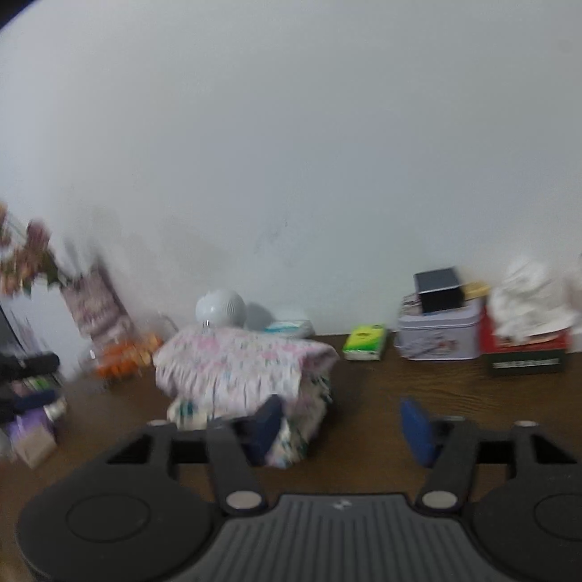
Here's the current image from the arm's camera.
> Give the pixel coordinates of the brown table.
500,403
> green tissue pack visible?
yes
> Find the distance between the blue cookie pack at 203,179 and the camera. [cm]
not found
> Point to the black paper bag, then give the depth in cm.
not in view
